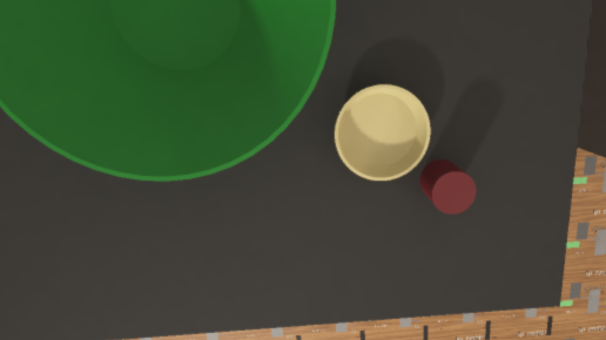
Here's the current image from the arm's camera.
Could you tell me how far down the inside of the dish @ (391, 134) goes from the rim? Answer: 0.6 inches
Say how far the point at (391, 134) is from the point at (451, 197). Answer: 2.5 inches
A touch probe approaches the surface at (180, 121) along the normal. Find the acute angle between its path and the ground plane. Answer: 39 degrees
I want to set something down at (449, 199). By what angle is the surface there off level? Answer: 0 degrees
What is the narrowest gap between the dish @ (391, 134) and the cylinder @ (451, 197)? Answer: 0.5 inches
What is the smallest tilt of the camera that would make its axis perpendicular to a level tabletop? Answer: 13 degrees
